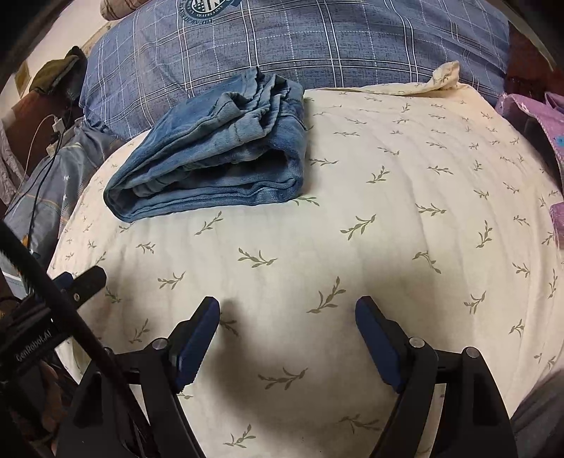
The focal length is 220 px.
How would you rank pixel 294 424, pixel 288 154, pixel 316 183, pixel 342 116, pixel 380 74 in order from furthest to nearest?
pixel 380 74, pixel 342 116, pixel 316 183, pixel 288 154, pixel 294 424

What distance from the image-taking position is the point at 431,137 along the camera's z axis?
19.5 centimetres

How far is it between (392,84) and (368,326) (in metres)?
0.420

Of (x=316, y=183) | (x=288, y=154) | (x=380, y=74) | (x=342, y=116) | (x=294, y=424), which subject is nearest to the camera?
(x=294, y=424)

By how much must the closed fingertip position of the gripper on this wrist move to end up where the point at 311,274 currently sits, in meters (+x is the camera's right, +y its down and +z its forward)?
(0.015, -0.015, 0.002)

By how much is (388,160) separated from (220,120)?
0.486 feet

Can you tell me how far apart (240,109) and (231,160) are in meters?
0.047

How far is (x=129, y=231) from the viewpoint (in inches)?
7.25

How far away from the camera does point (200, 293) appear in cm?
13.7

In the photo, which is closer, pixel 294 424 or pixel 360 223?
pixel 294 424

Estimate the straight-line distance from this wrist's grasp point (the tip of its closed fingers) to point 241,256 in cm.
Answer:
4.4

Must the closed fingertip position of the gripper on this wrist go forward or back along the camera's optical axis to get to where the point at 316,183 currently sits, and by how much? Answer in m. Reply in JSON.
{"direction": "forward", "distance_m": 0.042}

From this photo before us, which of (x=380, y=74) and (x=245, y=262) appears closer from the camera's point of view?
(x=245, y=262)

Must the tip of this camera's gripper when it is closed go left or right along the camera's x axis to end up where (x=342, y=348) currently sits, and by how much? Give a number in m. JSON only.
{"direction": "right", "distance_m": 0.030}

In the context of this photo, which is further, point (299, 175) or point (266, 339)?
point (299, 175)

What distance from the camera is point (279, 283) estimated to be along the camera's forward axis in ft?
0.432

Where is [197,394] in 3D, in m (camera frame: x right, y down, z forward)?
(-0.054, 0.095, 0.100)

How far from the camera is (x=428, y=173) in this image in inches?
6.30

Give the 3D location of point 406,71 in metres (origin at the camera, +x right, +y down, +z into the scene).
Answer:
(0.236, -0.331, 0.279)

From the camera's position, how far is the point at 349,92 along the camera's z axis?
294 millimetres

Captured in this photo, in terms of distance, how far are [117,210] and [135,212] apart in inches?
1.01

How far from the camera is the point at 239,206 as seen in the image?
6.81 inches

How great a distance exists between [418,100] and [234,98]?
0.312m

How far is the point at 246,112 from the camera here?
5.14 inches

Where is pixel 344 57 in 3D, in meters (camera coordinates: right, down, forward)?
(0.112, -0.350, 0.296)

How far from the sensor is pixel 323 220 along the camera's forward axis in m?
0.152

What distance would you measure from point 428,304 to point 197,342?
0.125 metres
